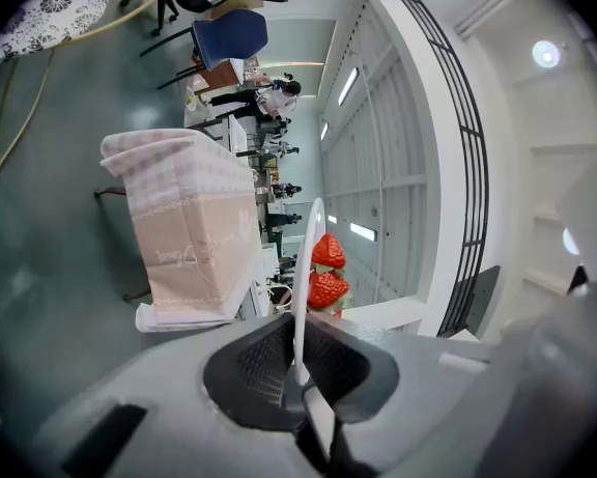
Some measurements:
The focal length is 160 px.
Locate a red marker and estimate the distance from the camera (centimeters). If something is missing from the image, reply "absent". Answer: absent
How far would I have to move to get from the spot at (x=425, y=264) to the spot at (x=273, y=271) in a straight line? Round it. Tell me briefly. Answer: That's roughly 190 centimeters.
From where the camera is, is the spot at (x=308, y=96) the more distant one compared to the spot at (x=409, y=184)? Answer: yes
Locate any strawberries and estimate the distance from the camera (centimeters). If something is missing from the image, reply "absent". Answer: (x=328, y=270), 13 centimeters
